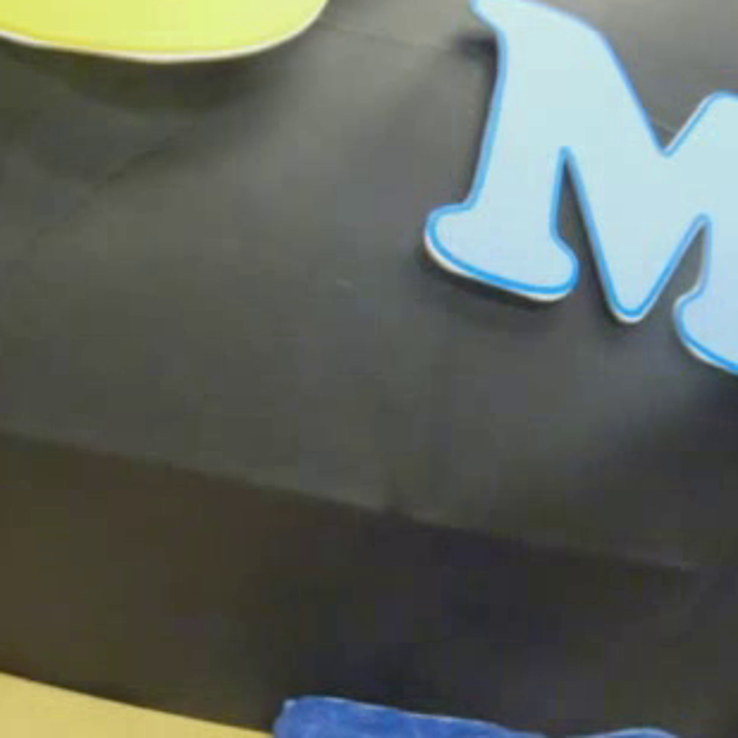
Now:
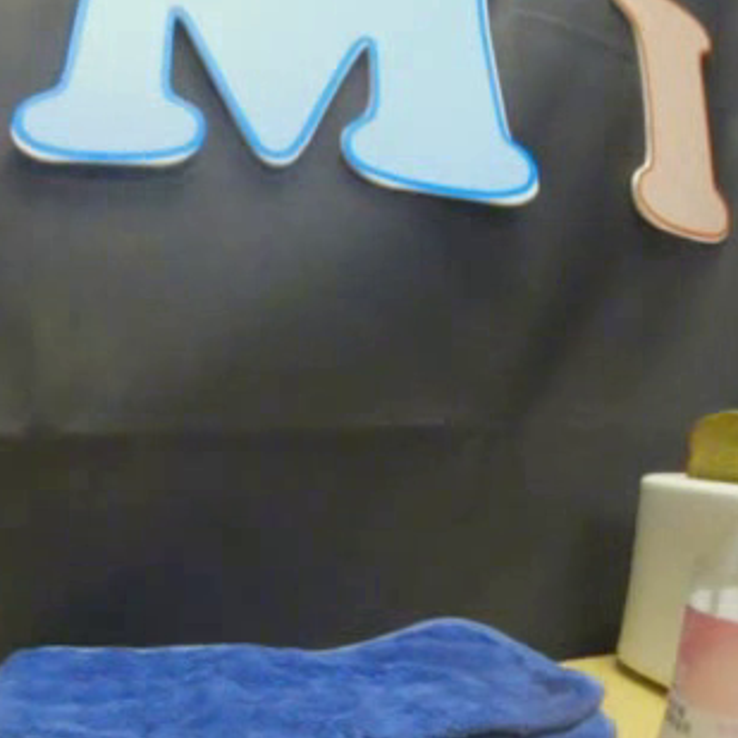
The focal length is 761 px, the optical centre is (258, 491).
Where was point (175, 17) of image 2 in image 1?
[564, 159]
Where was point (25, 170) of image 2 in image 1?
[425, 272]
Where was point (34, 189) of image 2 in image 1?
[428, 291]
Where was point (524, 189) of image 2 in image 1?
out of view
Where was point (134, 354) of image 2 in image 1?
[484, 459]
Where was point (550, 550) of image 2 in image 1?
[726, 687]
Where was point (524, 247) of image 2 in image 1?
out of view
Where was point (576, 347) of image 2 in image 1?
out of view
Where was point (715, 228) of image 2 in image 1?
out of view
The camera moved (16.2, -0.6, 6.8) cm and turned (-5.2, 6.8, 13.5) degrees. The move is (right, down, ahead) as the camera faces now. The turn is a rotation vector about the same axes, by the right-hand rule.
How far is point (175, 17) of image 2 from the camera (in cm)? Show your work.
In image 1: (564, 159)
Lens distortion: too large to triangulate
Depth ~ 45.0 cm
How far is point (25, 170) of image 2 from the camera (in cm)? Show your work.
In image 1: (425, 272)
Lens distortion: too large to triangulate
Depth ~ 43.8 cm
